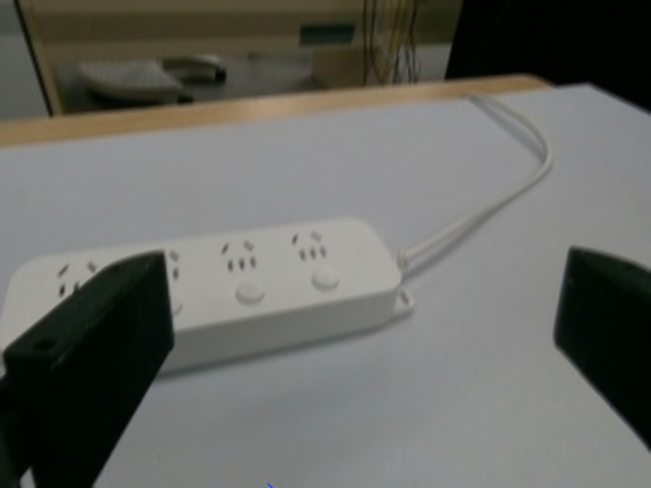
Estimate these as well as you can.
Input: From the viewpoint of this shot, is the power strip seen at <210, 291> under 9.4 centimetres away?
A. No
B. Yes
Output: A
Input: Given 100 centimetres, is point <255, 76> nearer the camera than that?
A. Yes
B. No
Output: B
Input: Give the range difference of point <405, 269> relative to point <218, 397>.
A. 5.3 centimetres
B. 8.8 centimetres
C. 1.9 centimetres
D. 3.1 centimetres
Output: B
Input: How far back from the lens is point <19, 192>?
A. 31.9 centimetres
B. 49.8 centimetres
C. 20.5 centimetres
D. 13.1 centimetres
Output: A
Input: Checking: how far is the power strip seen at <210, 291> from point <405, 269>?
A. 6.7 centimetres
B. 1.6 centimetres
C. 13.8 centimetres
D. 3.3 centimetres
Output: C
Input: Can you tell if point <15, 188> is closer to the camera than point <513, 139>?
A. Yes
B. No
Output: A
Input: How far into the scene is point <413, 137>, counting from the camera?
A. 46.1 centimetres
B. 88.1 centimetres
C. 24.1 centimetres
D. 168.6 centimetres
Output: A
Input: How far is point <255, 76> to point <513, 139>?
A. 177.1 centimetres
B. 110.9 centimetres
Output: A
